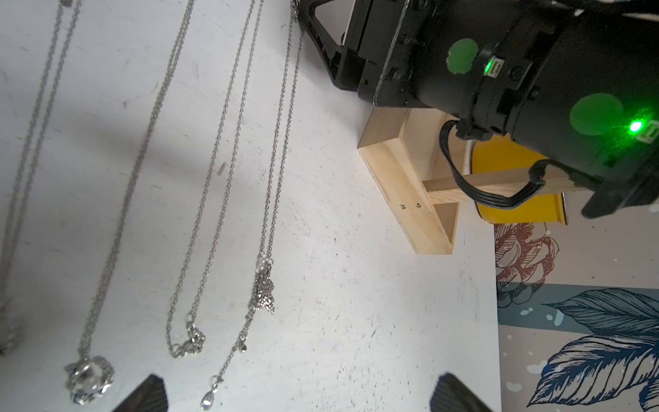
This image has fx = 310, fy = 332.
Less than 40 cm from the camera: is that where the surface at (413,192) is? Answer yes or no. Yes.
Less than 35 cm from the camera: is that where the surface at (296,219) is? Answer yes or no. Yes.
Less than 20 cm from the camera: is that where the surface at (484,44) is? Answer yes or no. Yes.
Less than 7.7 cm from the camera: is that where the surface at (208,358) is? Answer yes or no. No.
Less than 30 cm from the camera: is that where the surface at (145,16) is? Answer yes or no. Yes.
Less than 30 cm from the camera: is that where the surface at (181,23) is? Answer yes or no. Yes.
